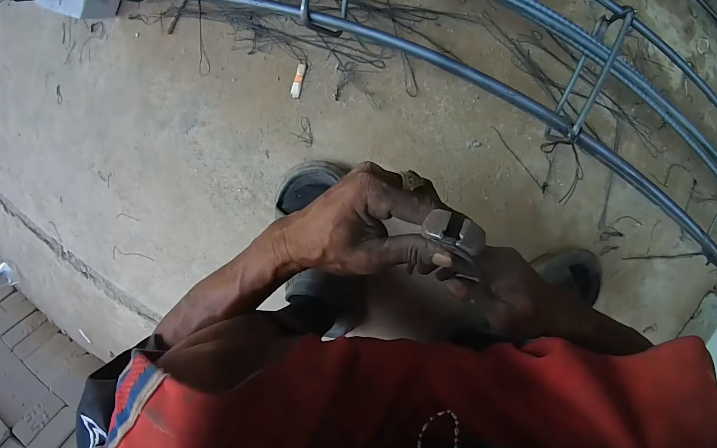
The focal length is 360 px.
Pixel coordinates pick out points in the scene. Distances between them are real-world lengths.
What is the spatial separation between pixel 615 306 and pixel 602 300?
0.092ft

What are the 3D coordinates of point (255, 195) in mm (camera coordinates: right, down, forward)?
(-144, -41, 485)

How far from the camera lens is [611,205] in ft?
1.247

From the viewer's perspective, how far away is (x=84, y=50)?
1.411 feet

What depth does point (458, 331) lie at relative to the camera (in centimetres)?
44.5

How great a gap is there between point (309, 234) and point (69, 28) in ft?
2.089

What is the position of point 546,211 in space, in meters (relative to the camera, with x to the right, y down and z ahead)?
(0.238, -0.018, 0.406)

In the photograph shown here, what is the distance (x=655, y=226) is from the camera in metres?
0.369

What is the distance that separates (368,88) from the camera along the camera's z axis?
1.295ft

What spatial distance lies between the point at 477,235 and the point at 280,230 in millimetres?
136

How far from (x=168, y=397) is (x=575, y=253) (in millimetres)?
463

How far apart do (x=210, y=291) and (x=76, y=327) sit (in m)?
0.916

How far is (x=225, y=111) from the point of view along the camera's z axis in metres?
0.444

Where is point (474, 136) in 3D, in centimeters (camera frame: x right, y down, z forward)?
(13.5, -10.2, 39.2)

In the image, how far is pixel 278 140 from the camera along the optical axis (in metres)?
0.446

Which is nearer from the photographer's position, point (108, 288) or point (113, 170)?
point (113, 170)

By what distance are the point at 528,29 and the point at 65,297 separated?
1.182 meters

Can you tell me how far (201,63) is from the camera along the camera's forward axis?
1.337 feet

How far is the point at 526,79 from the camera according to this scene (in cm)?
34.9
